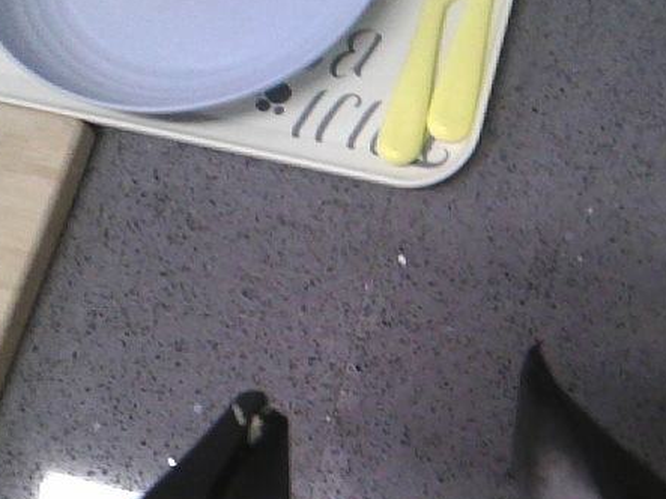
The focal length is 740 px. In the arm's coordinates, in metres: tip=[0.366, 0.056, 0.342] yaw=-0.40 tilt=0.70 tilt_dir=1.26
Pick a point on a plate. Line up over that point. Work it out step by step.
Plate: at (131, 36)
Spot straight below the gripper: (437, 478)
Offset right in the image: about -0.153 m
Offset up in the image: about 0.225 m
Image right, in the arm's axes = (cos(yaw), sin(yaw)) = (cos(-0.40), sin(-0.40)) = (0.921, -0.389)
Image up, in the arm's axes = (-sin(yaw), cos(yaw)) = (0.389, 0.921)
Move = offset right * image right + offset up * image up = -0.153 * (0.921, -0.389) + 0.225 * (0.389, 0.921) = (-0.053, 0.267) m
New position = tip + move = (0.366, 0.056) + (-0.053, 0.267) = (0.313, 0.323) m
Length of the move = sqrt((-0.053)^2 + 0.267^2) = 0.272 m
Lined up to begin with (within 0.02 m)? 0.272 >= 0.02, so no
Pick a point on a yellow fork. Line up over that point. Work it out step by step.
Yellow fork: at (441, 119)
Spot straight below the gripper: (437, 478)
Offset right in the image: about 0.009 m
Offset up in the image: about 0.167 m
Image right, in the arm's axes = (cos(yaw), sin(yaw)) = (cos(-0.40), sin(-0.40)) = (0.921, -0.389)
Image up, in the arm's axes = (-sin(yaw), cos(yaw)) = (0.389, 0.921)
Move = offset right * image right + offset up * image up = 0.009 * (0.921, -0.389) + 0.167 * (0.389, 0.921) = (0.073, 0.150) m
New position = tip + move = (0.366, 0.056) + (0.073, 0.150) = (0.439, 0.206) m
Length of the move = sqrt(0.073^2 + 0.150^2) = 0.167 m
Lined up to begin with (within 0.02 m)? 0.167 >= 0.02, so no
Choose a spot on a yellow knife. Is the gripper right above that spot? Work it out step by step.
Yellow knife: at (402, 139)
Spot straight below the gripper: (437, 478)
Offset right in the image: about -0.011 m
Offset up in the image: about 0.158 m
Image right, in the arm's axes = (cos(yaw), sin(yaw)) = (cos(-0.40), sin(-0.40)) = (0.921, -0.389)
Image up, in the arm's axes = (-sin(yaw), cos(yaw)) = (0.389, 0.921)
Move = offset right * image right + offset up * image up = -0.011 * (0.921, -0.389) + 0.158 * (0.389, 0.921) = (0.051, 0.150) m
New position = tip + move = (0.366, 0.056) + (0.051, 0.150) = (0.417, 0.206) m
Length of the move = sqrt(0.051^2 + 0.150^2) = 0.158 m
Lined up (within 0.02 m)? 0.158 >= 0.02, so no
